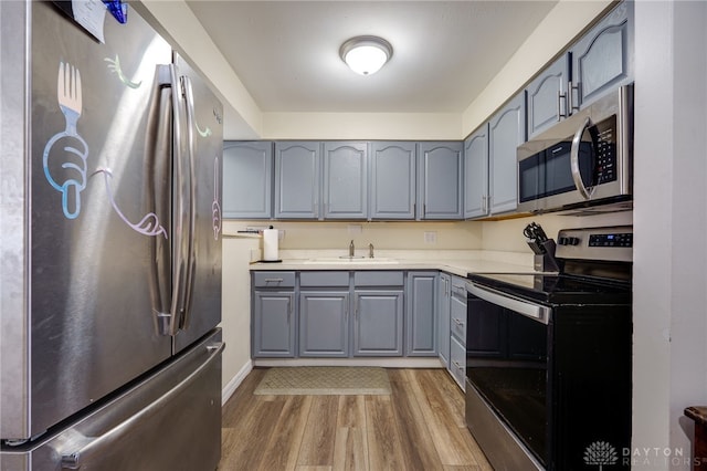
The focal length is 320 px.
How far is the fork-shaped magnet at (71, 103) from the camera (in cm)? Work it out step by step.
Edge pixels: (69, 63), (68, 135)
True size: about 14.8 cm
Size in the image = sqrt((69 - 68)^2 + (135 - 63)^2) = 72 px
Distance from the camera = focal length * true size / size in the image = 320 * 14.8 / 72 = 65.8 cm
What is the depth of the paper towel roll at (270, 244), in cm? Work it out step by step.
Edge pixels: (270, 227), (270, 261)
True size: about 30.9 cm
Size in the image = 261 - 227 = 34 px
Distance from the camera = focal length * true size / size in the image = 320 * 30.9 / 34 = 290.8 cm
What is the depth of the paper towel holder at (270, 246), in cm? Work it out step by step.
Edge pixels: (270, 225), (270, 262)
True size: about 33.2 cm
Size in the image = 262 - 225 = 37 px
Distance from the camera = focal length * true size / size in the image = 320 * 33.2 / 37 = 287.1 cm
